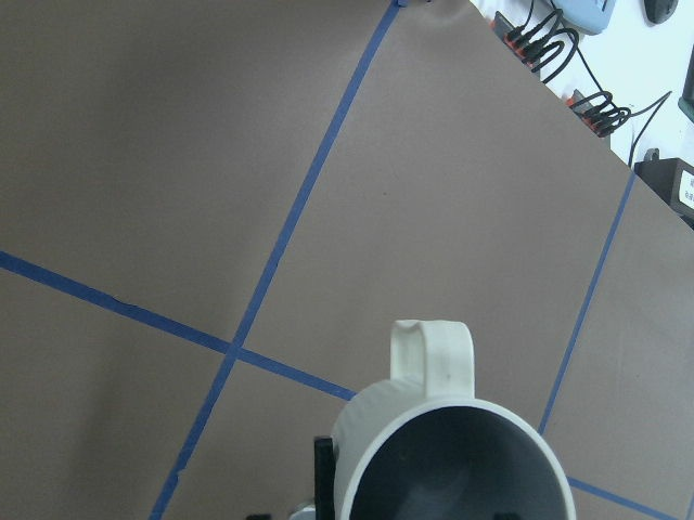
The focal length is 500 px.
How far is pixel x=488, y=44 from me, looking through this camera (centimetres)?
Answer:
Approximately 52.8 cm
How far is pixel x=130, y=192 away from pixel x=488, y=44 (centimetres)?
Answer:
Approximately 38.7 cm
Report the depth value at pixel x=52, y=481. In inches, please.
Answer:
Approximately 14.0 in
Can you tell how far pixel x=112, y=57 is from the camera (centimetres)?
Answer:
Approximately 36.0 cm
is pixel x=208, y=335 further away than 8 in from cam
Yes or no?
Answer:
Yes
